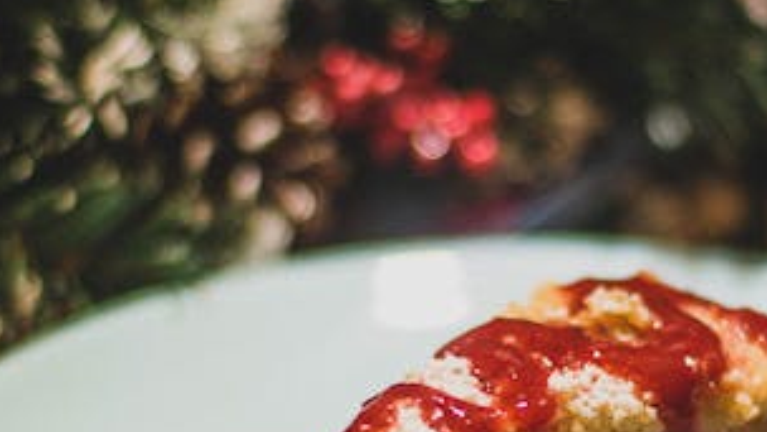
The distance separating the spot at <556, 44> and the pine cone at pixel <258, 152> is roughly 84 mm.
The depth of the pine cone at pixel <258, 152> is 613 mm.
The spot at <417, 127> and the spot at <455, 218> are 41 mm apart.
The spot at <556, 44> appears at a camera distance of 657 mm.
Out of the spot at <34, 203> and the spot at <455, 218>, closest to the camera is the spot at <34, 203>.
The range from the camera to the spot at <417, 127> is 629 mm.
